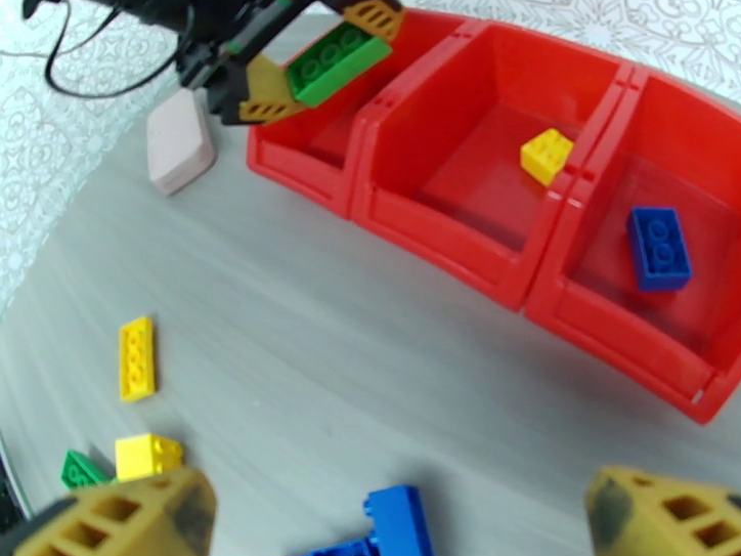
The pink rounded block @ <179, 142> doesn't move. Which direction in the frame, up or down, does the blue lego @ <659, 247> have to travel to reach it?
A) down
B) up
-> B
The blue lego @ <659, 247> is the goal; which way does the pink rounded block @ <179, 142> move relative to the camera: farther or closer?
A) closer
B) farther
-> A
Is the robot hand farther right than the yellow lego @ <548, 156>?
A) No
B) Yes
-> A
Based on the image, should the gripper go right or left to steer clear of the blue lego @ <659, 247>?
A) right
B) left
-> B
To get the pink rounded block @ <179, 142> over to the yellow lego @ <548, 156>, would it have to go right or left in the image?
A) left
B) right
-> B
